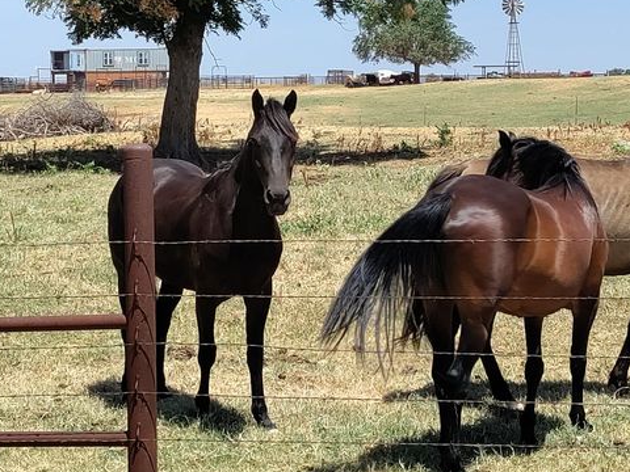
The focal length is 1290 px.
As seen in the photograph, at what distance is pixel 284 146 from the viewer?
8.86 metres

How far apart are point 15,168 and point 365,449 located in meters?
20.0

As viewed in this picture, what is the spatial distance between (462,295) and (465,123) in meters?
36.3

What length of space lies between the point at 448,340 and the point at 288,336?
4.77 metres

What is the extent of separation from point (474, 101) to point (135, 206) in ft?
179

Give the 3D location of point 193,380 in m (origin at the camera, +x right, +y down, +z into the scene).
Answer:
(-1.03, 1.23, 11.00)

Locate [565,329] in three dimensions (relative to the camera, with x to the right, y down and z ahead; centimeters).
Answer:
(248, 93, 1278)

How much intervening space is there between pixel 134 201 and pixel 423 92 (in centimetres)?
6422

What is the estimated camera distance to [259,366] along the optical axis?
9.48 metres

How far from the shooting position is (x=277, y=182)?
28.8 feet

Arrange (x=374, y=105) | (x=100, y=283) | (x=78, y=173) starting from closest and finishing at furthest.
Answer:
(x=100, y=283), (x=78, y=173), (x=374, y=105)

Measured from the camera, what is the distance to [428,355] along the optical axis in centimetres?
1159

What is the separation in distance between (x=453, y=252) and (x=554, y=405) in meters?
2.59

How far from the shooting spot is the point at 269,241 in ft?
30.6

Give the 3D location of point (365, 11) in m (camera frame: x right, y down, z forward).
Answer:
(1.11, -4.97, 28.31)

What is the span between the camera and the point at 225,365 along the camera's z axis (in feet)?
37.9

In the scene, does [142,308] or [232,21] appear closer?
[142,308]

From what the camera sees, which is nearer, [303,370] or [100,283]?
[303,370]

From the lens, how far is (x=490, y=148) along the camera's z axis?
2918 cm

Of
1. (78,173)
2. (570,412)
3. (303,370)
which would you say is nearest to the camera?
(570,412)

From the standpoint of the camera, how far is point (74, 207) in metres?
19.8

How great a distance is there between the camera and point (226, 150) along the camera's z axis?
31.3 meters

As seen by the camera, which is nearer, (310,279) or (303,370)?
(303,370)
